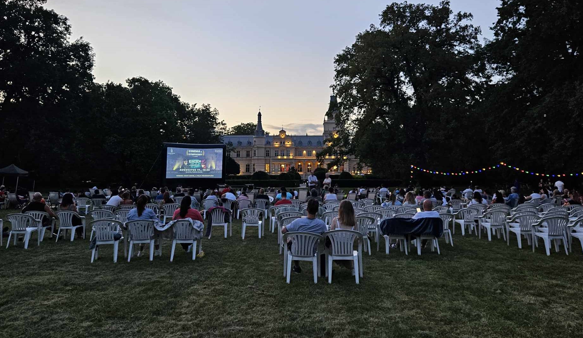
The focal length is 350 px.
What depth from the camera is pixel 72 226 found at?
24.5 feet

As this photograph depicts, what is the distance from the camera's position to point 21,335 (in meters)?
2.94

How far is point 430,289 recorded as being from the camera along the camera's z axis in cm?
413

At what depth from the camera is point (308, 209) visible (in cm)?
472

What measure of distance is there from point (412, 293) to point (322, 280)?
1131mm

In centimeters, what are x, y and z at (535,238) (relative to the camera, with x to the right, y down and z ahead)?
(451, 128, 647)

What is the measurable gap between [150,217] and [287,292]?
3008 mm

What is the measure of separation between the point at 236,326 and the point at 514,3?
846 inches

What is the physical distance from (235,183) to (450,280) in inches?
1242

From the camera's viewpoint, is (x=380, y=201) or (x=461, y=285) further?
(x=380, y=201)

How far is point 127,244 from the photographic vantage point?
268 inches

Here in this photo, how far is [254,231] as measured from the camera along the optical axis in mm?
8910

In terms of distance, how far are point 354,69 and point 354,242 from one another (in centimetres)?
2018

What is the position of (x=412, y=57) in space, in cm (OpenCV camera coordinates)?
(763, -705, 2211)

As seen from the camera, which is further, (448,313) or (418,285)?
(418,285)

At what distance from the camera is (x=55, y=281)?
14.8 feet

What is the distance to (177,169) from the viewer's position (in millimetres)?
20553

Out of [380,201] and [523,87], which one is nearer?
[380,201]

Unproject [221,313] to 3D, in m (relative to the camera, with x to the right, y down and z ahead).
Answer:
(-0.67, 1.39, 3.44)

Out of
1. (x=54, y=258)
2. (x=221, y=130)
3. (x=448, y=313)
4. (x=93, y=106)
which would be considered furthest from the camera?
(x=221, y=130)

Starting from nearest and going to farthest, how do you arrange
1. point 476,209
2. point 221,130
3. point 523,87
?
point 476,209 < point 523,87 < point 221,130

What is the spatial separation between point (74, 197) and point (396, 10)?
69.3 feet

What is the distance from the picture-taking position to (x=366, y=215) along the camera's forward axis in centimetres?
616
